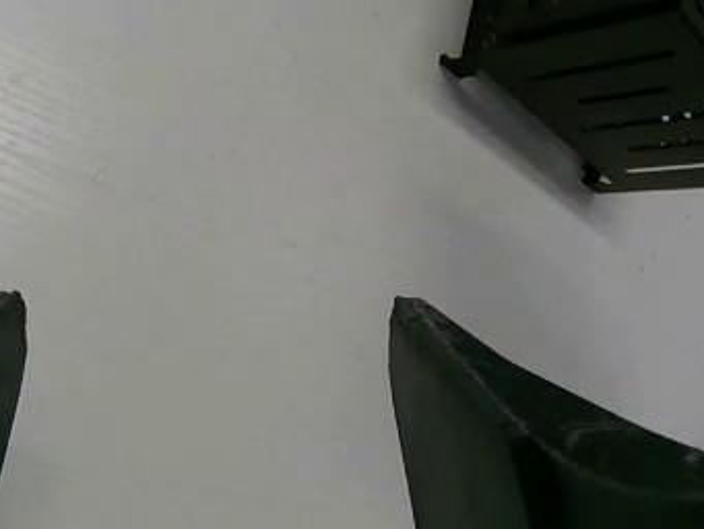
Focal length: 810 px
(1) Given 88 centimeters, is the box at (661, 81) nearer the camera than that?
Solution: Yes.
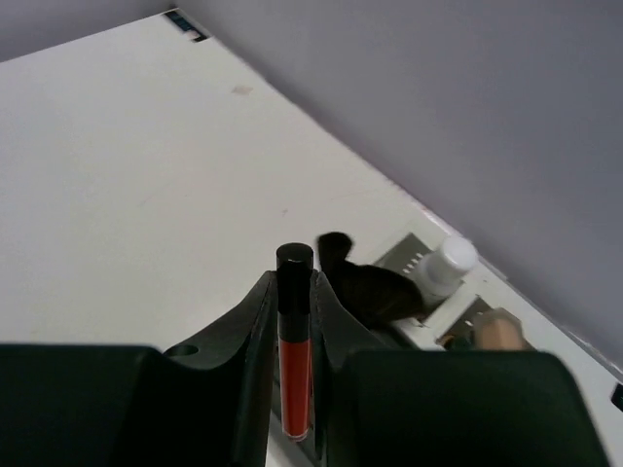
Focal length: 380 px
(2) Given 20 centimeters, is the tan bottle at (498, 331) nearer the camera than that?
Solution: No.
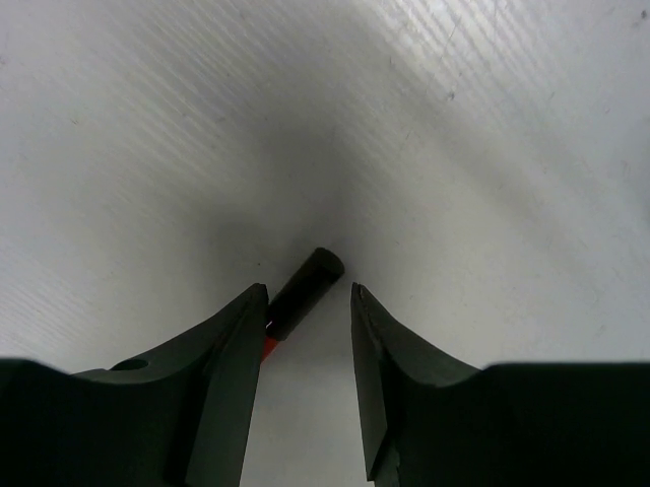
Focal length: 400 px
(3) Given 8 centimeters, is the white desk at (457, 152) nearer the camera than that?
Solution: No.
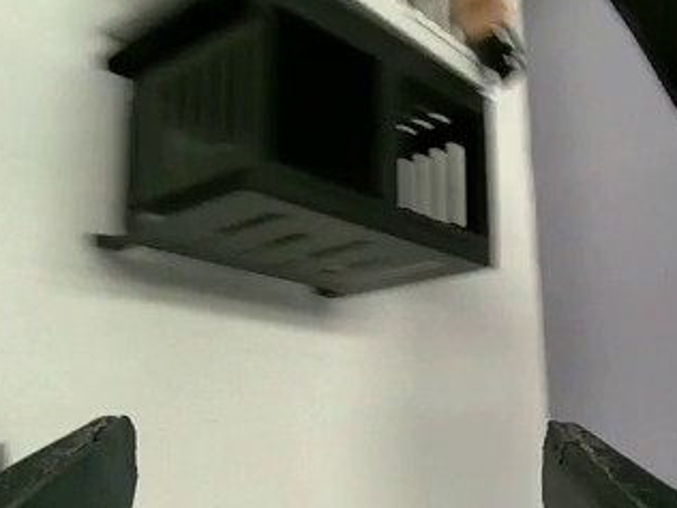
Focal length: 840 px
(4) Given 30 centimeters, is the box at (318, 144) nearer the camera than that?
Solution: No.
